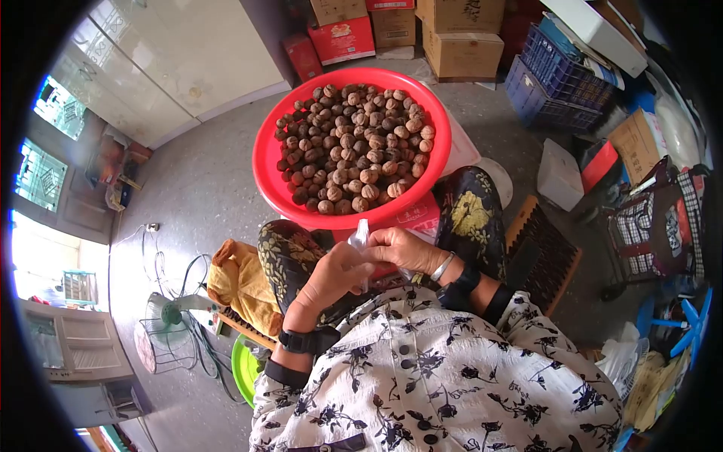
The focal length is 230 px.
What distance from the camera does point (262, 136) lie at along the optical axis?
541mm

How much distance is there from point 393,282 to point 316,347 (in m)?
0.26

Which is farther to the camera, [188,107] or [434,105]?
[188,107]

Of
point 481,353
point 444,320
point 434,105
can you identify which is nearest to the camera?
point 481,353

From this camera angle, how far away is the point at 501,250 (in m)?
0.41

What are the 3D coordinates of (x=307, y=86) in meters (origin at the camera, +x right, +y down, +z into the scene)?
(-0.178, -0.430, 0.585)

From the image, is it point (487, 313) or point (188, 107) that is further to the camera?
point (188, 107)

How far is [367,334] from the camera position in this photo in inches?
12.01

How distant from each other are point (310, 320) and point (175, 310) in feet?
2.71

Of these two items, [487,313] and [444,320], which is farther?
[487,313]

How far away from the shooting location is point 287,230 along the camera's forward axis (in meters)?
0.48

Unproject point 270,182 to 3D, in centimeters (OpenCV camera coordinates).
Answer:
(-23.4, -11.5, 52.0)

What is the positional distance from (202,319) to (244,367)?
432mm

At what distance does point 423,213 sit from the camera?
1.895ft

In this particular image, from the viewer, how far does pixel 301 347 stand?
323 millimetres

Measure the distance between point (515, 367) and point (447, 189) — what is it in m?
0.38

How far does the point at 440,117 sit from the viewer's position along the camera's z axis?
1.576ft

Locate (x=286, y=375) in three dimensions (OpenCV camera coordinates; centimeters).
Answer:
(-12.9, 23.4, 30.3)

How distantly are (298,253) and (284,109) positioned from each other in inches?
16.69

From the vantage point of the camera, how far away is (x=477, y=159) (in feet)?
1.95

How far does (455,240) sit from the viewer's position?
43.9 centimetres

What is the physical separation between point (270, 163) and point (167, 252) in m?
1.26

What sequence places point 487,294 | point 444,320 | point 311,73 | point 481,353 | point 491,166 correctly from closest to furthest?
point 481,353, point 444,320, point 487,294, point 491,166, point 311,73
